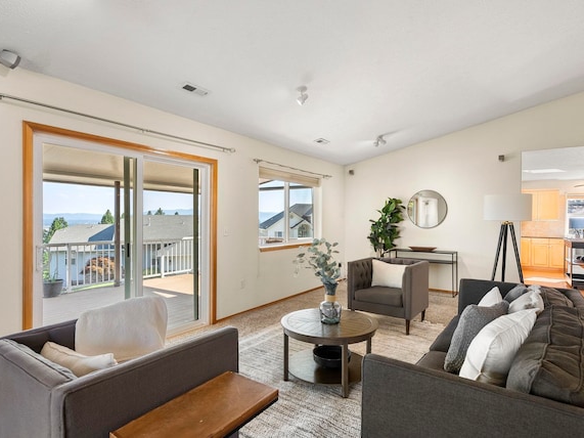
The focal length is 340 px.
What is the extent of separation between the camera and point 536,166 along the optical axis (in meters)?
6.01

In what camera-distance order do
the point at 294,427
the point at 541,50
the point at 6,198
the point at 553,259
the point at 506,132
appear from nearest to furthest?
the point at 294,427, the point at 6,198, the point at 541,50, the point at 506,132, the point at 553,259

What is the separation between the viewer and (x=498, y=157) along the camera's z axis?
4.98 m

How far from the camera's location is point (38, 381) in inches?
46.9

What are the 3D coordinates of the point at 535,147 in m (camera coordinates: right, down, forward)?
(3.46, -1.01, 4.66)

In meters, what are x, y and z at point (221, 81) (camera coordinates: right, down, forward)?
(-0.61, -1.21, 3.00)

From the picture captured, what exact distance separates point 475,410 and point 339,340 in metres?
1.28

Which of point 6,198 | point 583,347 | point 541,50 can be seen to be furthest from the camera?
point 541,50

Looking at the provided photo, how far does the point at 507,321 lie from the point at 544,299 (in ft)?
2.78

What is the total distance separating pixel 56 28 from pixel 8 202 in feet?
4.11

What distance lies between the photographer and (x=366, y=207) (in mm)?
6399

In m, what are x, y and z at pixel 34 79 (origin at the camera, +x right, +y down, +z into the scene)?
(-1.90, -1.03, 2.59)

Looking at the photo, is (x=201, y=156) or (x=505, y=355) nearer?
(x=505, y=355)

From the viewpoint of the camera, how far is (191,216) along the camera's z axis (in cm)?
393

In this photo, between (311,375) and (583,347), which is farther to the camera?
(311,375)

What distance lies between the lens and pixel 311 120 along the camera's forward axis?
4150 millimetres

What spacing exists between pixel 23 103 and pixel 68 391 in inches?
92.7

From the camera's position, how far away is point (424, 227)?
5.73 meters

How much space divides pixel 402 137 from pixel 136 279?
4234 millimetres

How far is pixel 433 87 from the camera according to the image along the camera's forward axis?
3596 millimetres

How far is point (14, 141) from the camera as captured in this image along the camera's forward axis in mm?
2523

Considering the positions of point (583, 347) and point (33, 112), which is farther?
point (33, 112)

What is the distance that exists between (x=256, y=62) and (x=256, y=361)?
2.50 m
